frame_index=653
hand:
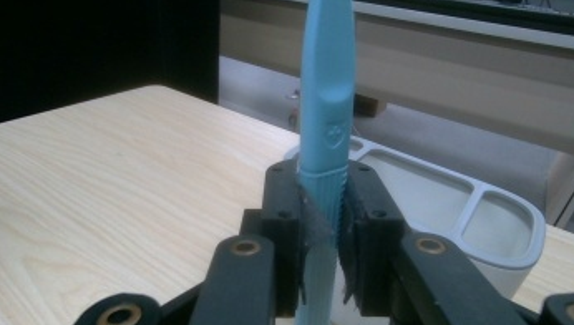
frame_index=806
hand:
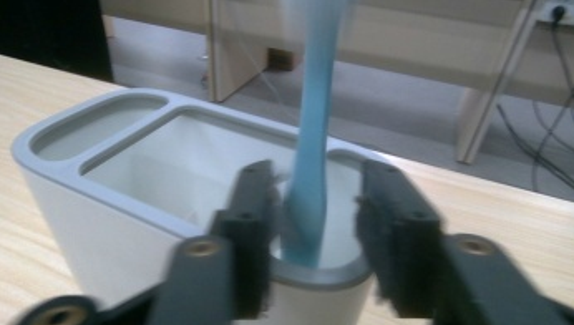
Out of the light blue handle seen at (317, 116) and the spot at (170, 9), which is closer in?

light blue handle seen at (317, 116)

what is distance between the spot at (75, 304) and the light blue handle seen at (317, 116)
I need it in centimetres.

6

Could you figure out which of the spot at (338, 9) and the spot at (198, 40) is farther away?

spot at (198, 40)

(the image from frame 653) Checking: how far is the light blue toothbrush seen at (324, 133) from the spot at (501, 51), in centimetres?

145

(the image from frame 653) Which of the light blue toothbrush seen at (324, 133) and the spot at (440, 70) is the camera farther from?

spot at (440, 70)

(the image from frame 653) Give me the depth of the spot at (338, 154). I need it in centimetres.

8

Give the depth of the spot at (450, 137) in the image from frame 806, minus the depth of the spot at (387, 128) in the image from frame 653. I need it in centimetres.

-47

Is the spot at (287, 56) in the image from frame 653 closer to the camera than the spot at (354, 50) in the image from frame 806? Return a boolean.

False

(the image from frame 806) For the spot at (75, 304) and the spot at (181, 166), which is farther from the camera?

spot at (181, 166)

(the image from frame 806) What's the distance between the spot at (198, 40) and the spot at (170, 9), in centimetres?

93

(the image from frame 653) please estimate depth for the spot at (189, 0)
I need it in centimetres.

132

